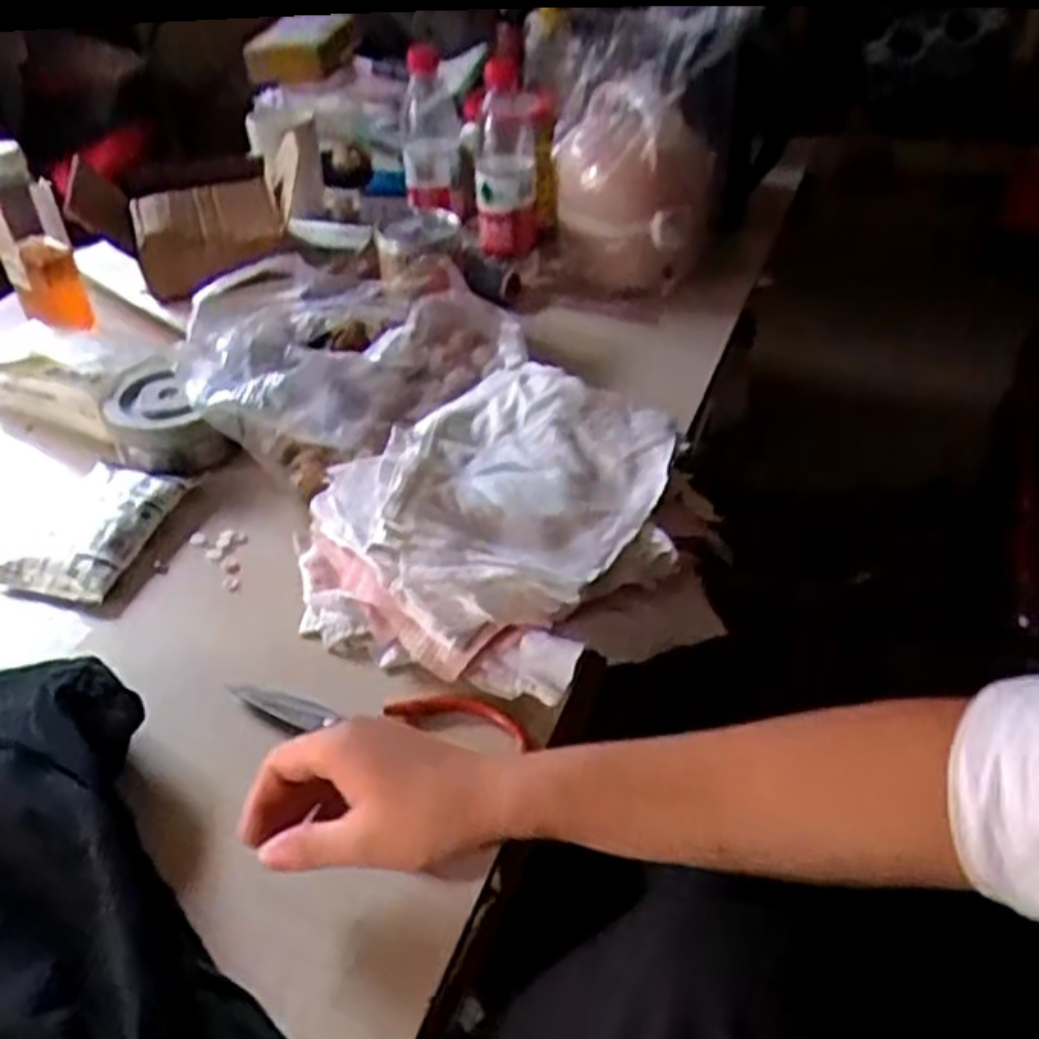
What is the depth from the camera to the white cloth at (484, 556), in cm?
66.5
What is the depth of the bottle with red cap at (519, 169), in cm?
101.5
